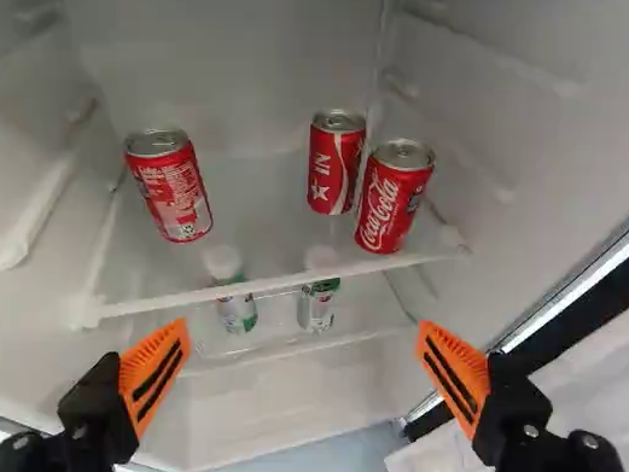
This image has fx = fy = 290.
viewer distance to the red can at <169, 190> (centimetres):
26.2
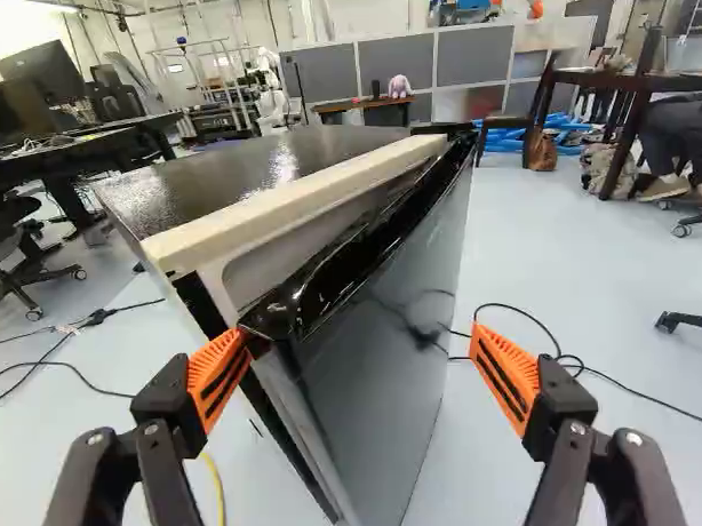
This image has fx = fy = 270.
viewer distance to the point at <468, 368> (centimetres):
94.0
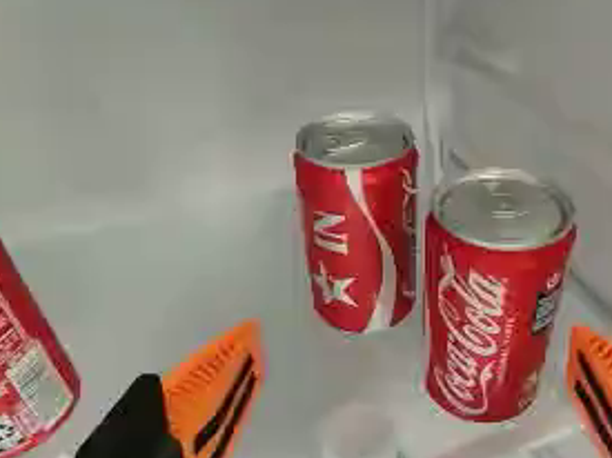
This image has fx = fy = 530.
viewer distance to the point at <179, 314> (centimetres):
41.2
